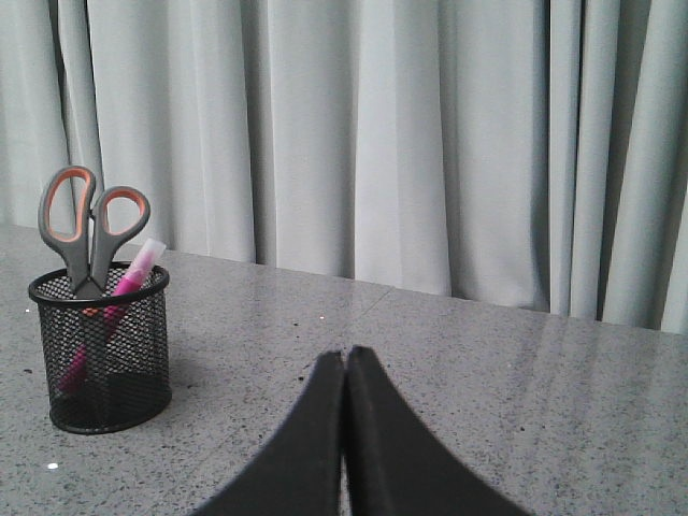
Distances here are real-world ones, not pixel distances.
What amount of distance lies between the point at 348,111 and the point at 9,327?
0.45 m

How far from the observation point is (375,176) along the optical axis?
2.173 feet

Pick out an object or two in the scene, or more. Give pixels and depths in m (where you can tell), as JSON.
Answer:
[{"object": "scissors", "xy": [91, 226]}, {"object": "pen", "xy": [132, 277], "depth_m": 0.398}, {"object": "bin", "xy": [102, 348], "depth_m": 0.356}]

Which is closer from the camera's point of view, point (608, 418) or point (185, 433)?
point (185, 433)

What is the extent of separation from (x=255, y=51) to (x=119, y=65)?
201 mm

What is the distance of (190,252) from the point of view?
0.83 meters

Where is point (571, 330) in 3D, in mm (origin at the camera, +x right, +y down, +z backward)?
(239, 90, -568)

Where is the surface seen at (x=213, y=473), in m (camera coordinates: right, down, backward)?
(-0.082, 0.138, -0.322)

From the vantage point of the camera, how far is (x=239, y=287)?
0.65 metres

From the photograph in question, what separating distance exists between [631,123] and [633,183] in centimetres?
6.5

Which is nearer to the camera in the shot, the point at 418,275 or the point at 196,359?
the point at 196,359

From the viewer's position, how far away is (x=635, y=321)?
2.017ft

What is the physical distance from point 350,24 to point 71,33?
0.41 meters

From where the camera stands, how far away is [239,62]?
70.8 centimetres

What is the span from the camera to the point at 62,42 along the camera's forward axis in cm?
77.0

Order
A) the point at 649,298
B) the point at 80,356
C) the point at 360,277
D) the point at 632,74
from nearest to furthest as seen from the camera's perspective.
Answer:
the point at 80,356 → the point at 632,74 → the point at 649,298 → the point at 360,277

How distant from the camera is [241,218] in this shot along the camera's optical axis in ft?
2.48

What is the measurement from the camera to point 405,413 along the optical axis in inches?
3.34
